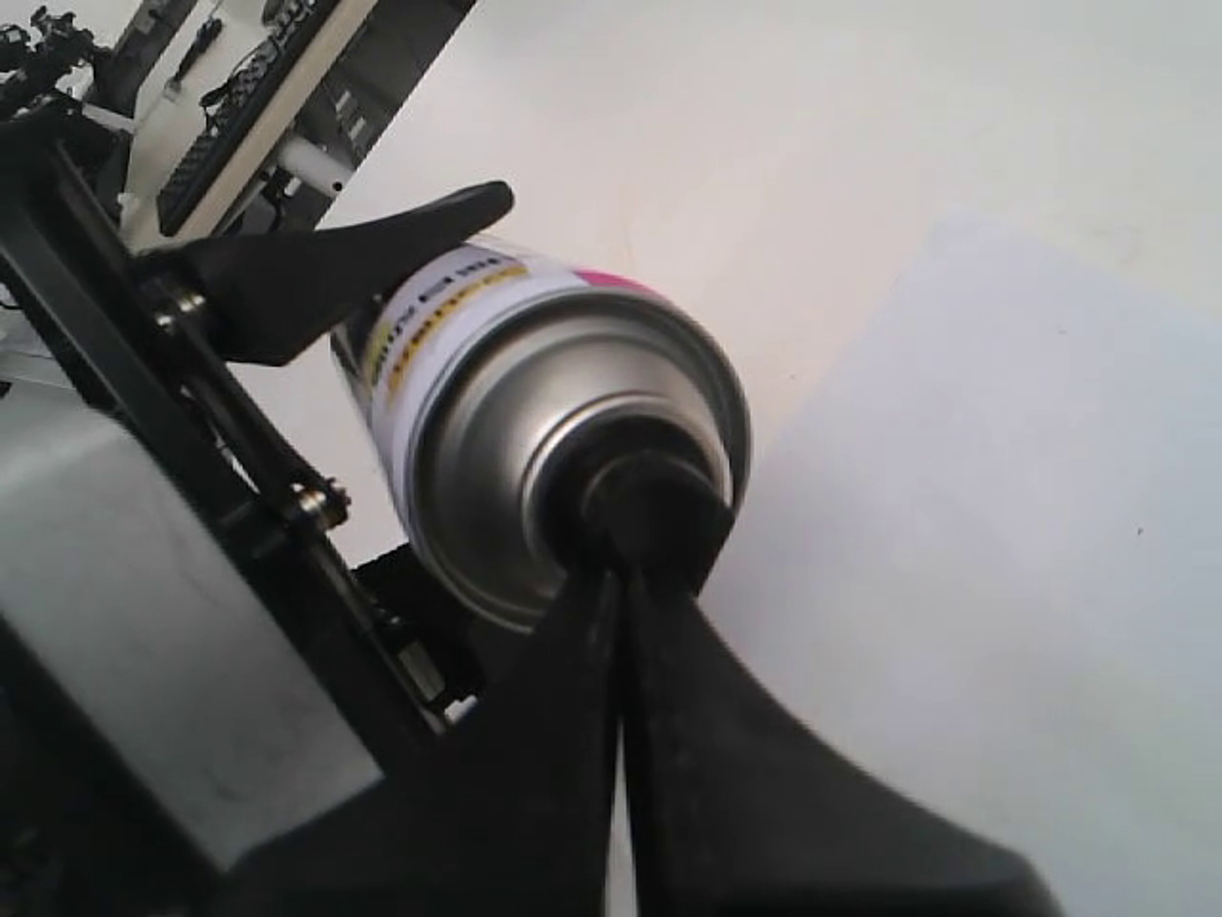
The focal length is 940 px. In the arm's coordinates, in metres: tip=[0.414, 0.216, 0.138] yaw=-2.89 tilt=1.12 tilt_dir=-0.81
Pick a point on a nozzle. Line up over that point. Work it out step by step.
Nozzle: pixel (650, 501)
Where the gripper would land: (1098, 836)
Error right in the image ≈ 0.006 m (as if seen from straight overhead; perspective puts the point's pixel left of the landing spot)
Error up in the image ≈ 0.024 m
Image right, in the arm's axes = (cos(yaw), sin(yaw)) = (cos(-2.89), sin(-2.89)) = (-0.969, -0.249)
Image up, in the arm's axes = (-sin(yaw), cos(yaw)) = (0.249, -0.969)
Move = error right × image right + error up × image up = 0.006 × (-0.969, -0.249) + 0.024 × (0.249, -0.969) = (0.000, -0.025) m
New position = tip + move = (0.414, 0.216) + (0.000, -0.025) = (0.414, 0.191) m
Length of the move = √(0.000² + (-0.025)²) = 0.025 m
Lined up before moving (within 0.02 m)? 0.025 ≥ 0.02, so no
